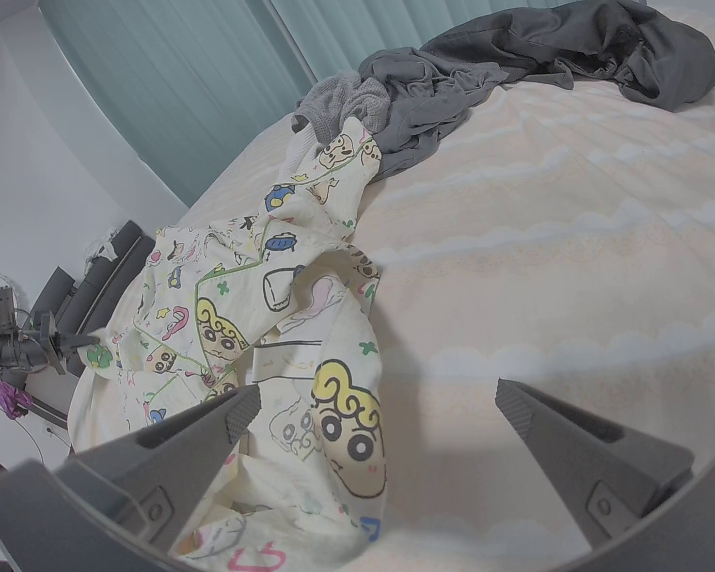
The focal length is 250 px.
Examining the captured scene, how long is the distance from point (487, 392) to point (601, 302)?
7.1cm

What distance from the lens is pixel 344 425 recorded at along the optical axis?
0.083 meters

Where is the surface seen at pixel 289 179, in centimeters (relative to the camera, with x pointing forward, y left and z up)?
(30.6, 9.0, 13.7)

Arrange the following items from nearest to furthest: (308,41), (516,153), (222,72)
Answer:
1. (516,153)
2. (308,41)
3. (222,72)

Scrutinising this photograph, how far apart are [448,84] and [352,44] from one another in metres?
1.162

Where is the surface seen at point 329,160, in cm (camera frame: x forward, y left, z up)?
(27.4, 3.4, 14.8)

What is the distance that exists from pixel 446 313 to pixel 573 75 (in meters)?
0.387

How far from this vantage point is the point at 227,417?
7.3 centimetres

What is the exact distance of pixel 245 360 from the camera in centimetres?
17.5

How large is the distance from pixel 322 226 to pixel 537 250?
0.154 meters

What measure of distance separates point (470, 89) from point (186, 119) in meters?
1.944

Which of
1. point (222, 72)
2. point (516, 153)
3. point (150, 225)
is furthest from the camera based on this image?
point (150, 225)

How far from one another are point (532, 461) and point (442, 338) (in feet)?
0.229

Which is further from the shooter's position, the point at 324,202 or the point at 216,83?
the point at 216,83

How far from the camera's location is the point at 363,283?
0.168 meters

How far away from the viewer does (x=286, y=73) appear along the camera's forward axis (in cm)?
106.7

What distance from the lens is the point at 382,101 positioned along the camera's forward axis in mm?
228

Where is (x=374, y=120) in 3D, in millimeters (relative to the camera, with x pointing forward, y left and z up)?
(231, -17, 173)

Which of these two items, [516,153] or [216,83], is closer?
[516,153]

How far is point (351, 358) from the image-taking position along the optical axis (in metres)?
0.094

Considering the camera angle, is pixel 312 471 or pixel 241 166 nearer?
pixel 312 471

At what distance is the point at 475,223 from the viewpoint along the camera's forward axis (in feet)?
0.510

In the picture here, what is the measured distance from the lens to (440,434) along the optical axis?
0.098 m
